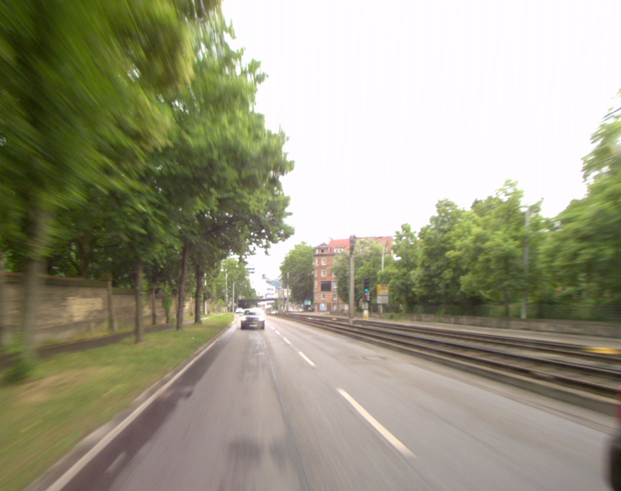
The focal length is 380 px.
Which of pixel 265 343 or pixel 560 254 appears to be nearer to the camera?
pixel 265 343

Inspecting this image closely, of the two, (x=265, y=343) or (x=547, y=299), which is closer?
(x=265, y=343)

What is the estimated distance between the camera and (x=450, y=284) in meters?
41.7

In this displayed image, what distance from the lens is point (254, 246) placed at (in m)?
29.7

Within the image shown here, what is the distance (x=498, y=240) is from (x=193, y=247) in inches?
855

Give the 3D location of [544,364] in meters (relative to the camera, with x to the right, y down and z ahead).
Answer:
(1.89, 1.01, 3.38)

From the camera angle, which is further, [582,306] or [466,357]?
[582,306]

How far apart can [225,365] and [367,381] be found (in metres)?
4.10

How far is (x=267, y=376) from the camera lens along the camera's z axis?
874 cm

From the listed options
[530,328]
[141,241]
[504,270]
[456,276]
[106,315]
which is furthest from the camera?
[456,276]

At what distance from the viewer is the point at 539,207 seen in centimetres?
3291

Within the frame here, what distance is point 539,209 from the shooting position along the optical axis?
32.7 meters

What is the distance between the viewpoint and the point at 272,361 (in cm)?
1119

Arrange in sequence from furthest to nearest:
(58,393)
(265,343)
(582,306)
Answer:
1. (582,306)
2. (265,343)
3. (58,393)

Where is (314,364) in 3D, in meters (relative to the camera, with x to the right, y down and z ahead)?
(0.08, 3.35, 10.61)

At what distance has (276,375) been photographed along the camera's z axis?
349 inches

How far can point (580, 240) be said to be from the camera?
74.4 ft

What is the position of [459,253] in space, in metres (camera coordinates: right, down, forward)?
(12.54, 0.94, 36.18)

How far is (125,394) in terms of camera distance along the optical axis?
5.90 meters

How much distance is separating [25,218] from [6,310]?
6.58m

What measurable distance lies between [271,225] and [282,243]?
125 centimetres

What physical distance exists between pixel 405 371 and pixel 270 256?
66.1 feet

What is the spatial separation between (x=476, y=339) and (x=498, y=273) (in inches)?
580
